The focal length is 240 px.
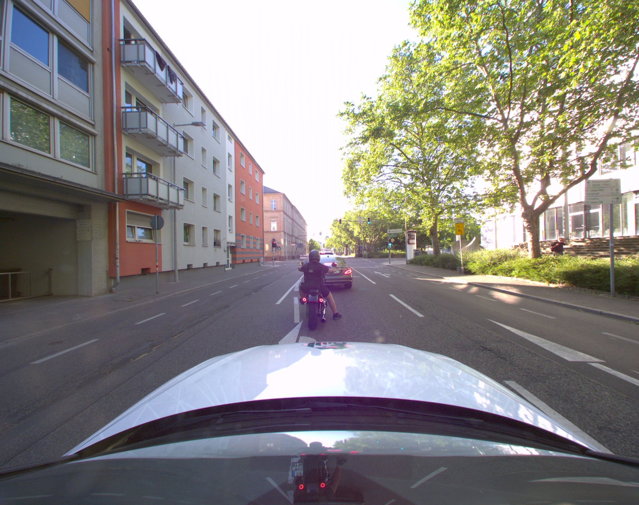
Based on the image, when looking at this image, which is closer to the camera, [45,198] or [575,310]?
[575,310]

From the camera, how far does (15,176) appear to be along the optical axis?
6.08 m

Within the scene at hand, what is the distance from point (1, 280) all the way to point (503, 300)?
55.7ft

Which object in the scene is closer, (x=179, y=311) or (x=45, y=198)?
(x=179, y=311)

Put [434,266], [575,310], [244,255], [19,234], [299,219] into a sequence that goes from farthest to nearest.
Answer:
[299,219]
[244,255]
[434,266]
[19,234]
[575,310]

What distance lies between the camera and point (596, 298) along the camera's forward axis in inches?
274

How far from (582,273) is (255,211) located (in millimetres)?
26880

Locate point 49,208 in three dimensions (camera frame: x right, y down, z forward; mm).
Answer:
(-9174, -1406, 7984)

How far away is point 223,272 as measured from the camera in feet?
63.2

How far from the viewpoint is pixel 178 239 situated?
1372 cm

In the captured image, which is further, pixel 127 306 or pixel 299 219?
pixel 299 219

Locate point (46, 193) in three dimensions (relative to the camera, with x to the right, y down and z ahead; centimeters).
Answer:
(-863, -176, 744)

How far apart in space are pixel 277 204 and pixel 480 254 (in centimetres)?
4036

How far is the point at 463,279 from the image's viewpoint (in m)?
12.3

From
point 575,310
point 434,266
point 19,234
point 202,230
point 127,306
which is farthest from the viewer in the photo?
point 434,266

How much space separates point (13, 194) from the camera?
23.2 ft

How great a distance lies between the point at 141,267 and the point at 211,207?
7725mm

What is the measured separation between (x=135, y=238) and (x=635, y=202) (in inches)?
1243

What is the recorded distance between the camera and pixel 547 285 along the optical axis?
9.38 meters

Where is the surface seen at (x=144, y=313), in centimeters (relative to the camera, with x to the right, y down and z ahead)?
(-507, 173, 676)

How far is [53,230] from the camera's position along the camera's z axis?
907 centimetres

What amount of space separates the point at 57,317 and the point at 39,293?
4587 mm

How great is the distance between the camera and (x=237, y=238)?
22.6 m
